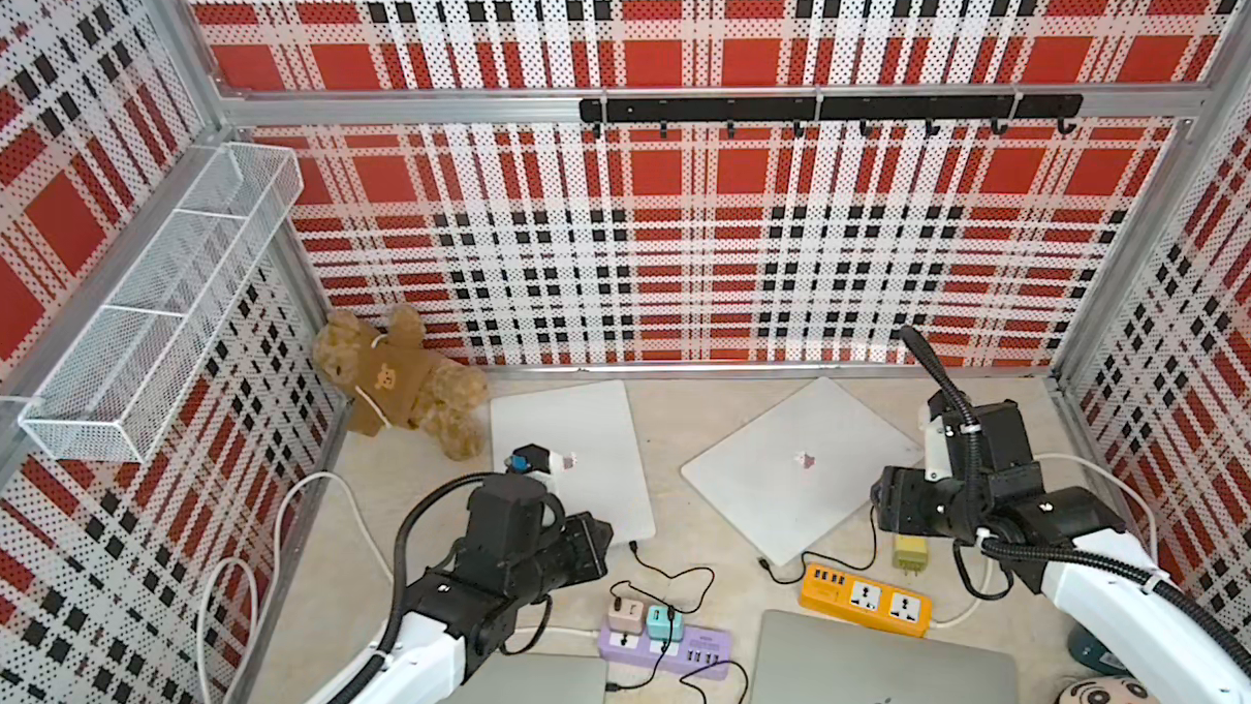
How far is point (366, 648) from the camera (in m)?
0.544
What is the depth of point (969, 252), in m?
1.124
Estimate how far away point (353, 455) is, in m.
1.144
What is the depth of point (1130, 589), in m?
0.517
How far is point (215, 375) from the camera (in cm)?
93.5
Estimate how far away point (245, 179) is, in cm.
92.3
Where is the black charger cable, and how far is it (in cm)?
(692, 675), 87.9 cm
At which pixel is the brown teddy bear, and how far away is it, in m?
(389, 376), 1.117 m
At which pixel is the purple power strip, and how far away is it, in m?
(697, 650), 0.902 m
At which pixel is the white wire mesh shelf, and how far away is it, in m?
(130, 357), 0.725 m
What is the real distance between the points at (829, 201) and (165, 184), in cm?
80.5
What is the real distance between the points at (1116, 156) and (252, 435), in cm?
119.8
